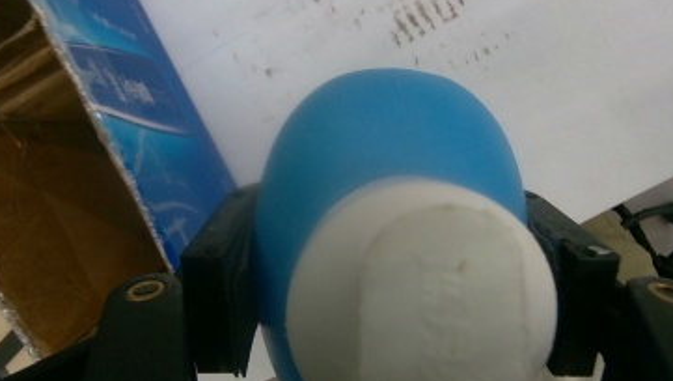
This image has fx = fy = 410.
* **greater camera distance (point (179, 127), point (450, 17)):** point (450, 17)
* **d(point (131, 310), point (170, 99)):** 11.1 inches
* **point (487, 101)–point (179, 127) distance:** 10.4 inches
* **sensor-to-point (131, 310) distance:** 2.6 inches
